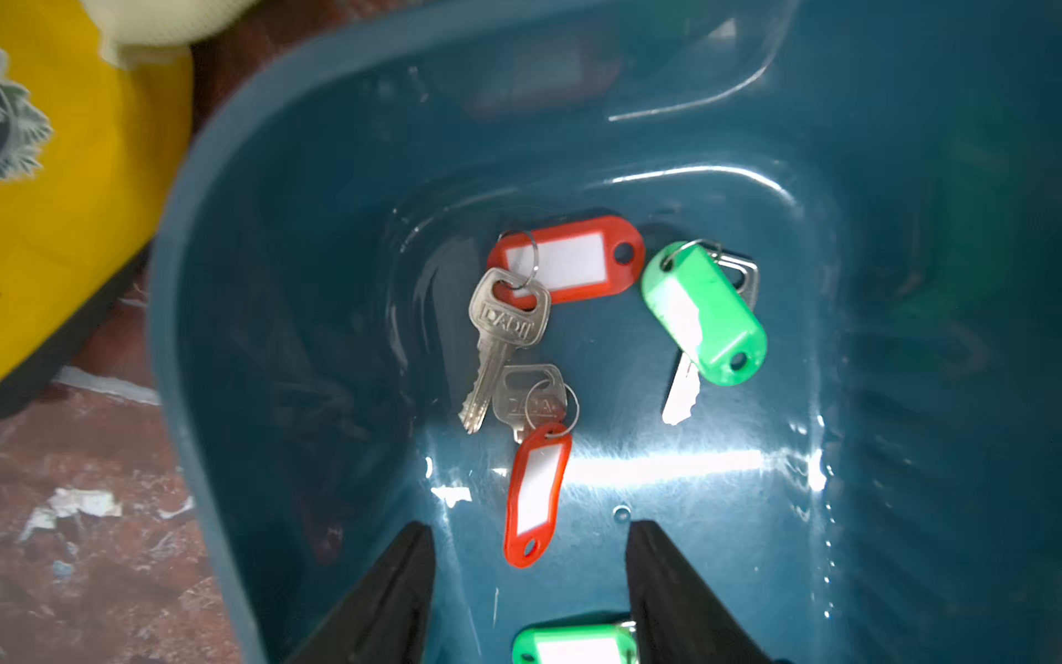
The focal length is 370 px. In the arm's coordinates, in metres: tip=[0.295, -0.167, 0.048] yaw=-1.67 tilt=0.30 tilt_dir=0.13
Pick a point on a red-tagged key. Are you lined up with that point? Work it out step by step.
Red-tagged key: at (536, 478)
Spot straight below the gripper: (534, 482)
Offset right in the image ≈ 0.000 m
Offset up in the image ≈ 0.001 m
Image right, in the arm's axes = (cos(yaw), sin(yaw)) = (cos(-1.67), sin(-1.67)) = (-0.099, -0.995)
Image up, in the arm's axes = (-sin(yaw), cos(yaw)) = (0.995, -0.099)
Move = offset right × image right + offset up × image up = 0.000 × (-0.099, -0.995) + 0.001 × (0.995, -0.099) = (0.001, 0.000) m
Goal = tip + move = (0.295, -0.167) + (0.001, 0.000) = (0.296, -0.167) m
Length of the move = √(0.001² + 0.000²) = 0.001 m
Lined up (within 0.02 m)? 0.001 < 0.02, so yes
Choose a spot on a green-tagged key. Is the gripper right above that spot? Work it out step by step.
Green-tagged key: at (698, 307)
Spot straight below the gripper: (534, 482)
Offset right in the image ≈ 0.047 m
Offset up in the image ≈ 0.053 m
Image right, in the arm's axes = (cos(yaw), sin(yaw)) = (cos(-1.67), sin(-1.67)) = (-0.099, -0.995)
Image up, in the arm's axes = (-sin(yaw), cos(yaw)) = (0.995, -0.099)
Move = offset right × image right + offset up × image up = 0.047 × (-0.099, -0.995) + 0.053 × (0.995, -0.099) = (0.048, -0.052) m
Goal = tip + move = (0.295, -0.167) + (0.048, -0.052) = (0.343, -0.219) m
Length of the move = √(0.048² + (-0.052)²) = 0.071 m
Lined up (within 0.02 m)? 0.071 ≥ 0.02, so no
